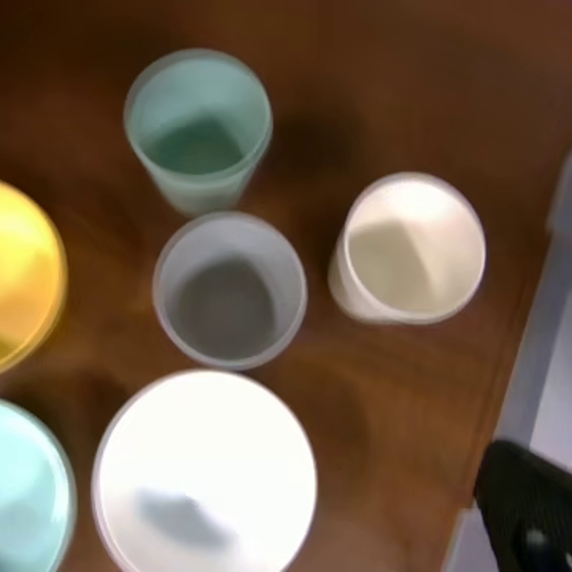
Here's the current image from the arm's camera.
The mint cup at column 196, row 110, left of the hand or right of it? left
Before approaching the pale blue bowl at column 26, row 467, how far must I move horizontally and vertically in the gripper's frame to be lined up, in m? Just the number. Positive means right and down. [-0.129, 0.164]
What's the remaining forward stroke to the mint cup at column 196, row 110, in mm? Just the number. 272
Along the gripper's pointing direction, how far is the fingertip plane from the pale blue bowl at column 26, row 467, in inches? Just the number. 6.4
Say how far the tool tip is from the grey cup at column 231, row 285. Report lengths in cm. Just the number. 24.7
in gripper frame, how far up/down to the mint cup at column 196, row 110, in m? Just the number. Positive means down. -0.029
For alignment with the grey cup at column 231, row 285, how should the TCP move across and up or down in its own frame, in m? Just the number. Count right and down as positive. [-0.004, 0.076]
